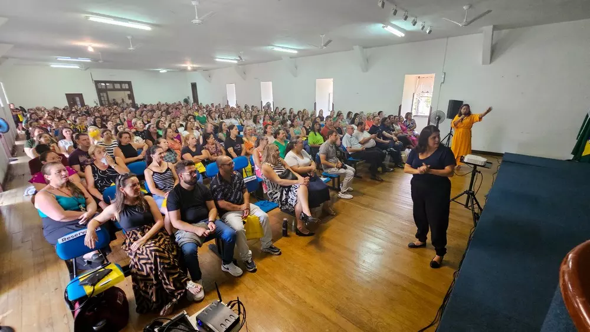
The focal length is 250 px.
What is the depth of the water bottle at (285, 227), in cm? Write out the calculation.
Opposite edges: (285, 218), (285, 236)
Physical span: about 23.9 cm
Apparent span = 236 - 218 = 18 px
Distance = focal length * physical span / apparent span = 250 * 23.9 / 18 = 331.9 cm
